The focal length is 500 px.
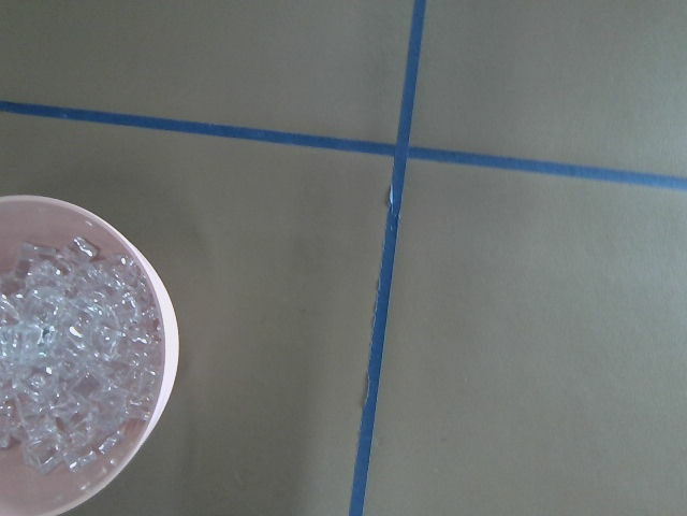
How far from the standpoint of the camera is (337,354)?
15.41 inches

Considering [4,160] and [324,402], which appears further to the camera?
[4,160]

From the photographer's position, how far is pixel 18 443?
357 mm

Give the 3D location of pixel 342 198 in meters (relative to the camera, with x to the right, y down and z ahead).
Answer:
(-0.002, -0.047, 0.406)

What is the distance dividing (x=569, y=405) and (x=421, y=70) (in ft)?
0.960

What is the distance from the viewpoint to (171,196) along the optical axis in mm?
413

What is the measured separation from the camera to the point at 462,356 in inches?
15.23

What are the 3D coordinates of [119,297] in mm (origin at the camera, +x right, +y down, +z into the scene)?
(-165, 30, 364)

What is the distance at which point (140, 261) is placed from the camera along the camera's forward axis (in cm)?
31.7

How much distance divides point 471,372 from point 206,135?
0.290 m

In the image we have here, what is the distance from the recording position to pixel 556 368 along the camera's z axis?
0.383m

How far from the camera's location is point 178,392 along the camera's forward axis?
1.291 ft

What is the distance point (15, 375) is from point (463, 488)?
13.35 inches

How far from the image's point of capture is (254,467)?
0.384 meters

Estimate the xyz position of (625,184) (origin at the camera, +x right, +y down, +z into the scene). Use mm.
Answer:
(224, -58, 397)

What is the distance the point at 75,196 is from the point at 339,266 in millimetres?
230

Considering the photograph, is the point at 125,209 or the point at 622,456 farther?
the point at 125,209

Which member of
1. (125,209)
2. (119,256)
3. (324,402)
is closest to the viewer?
(119,256)

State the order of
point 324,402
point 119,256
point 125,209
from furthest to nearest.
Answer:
point 125,209, point 324,402, point 119,256

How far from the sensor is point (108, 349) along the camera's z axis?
1.179 ft

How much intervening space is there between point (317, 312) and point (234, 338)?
6.9cm

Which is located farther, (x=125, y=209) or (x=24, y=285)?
(x=125, y=209)

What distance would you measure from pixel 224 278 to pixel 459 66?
262mm
